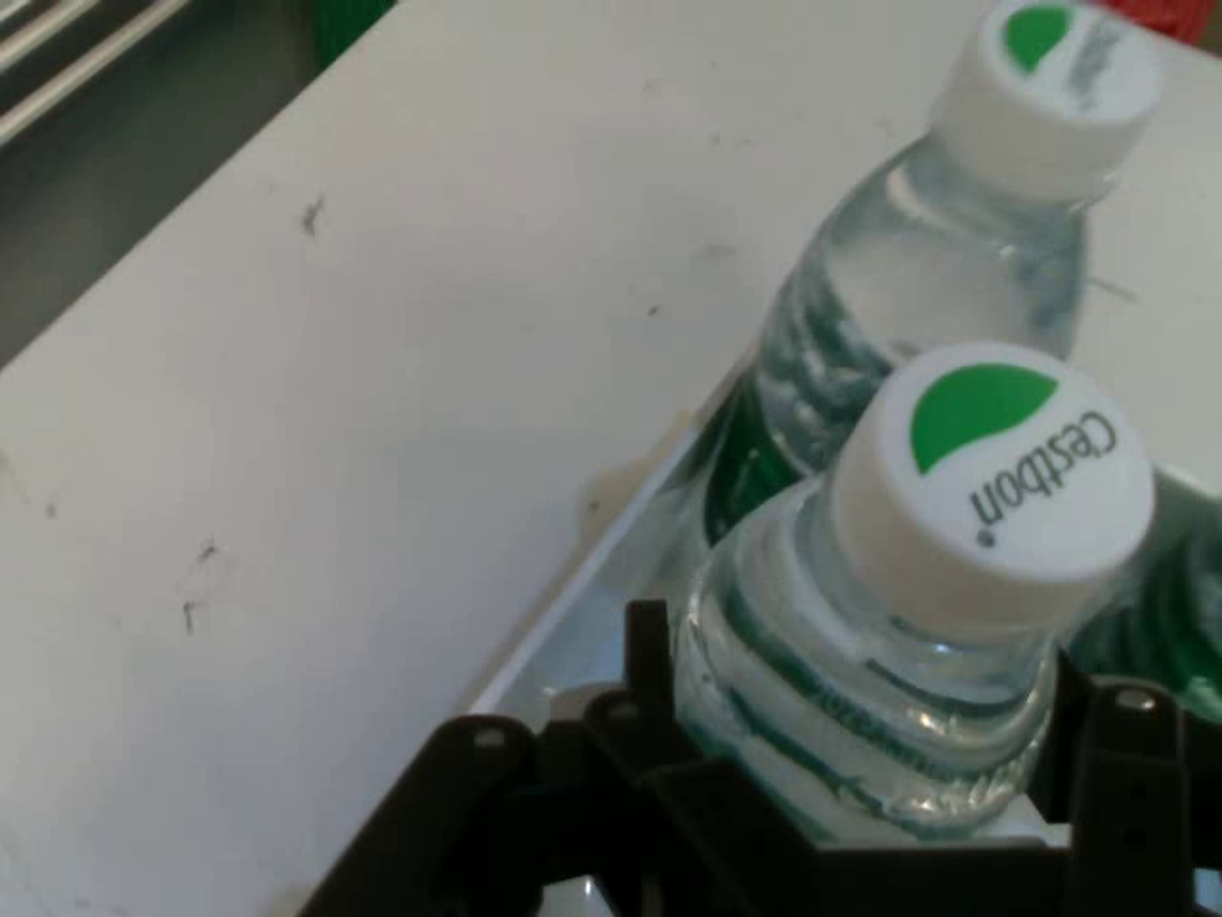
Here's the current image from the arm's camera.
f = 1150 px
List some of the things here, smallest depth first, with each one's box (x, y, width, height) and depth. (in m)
green object: [911, 363, 147, 111], 0.130 m
green object: [1004, 6, 67, 69], 0.193 m
green object: [705, 380, 97, 163], 0.271 m
clear plastic tray: [472, 373, 737, 544], 0.306 m
metal rack: [0, 0, 193, 149], 0.487 m

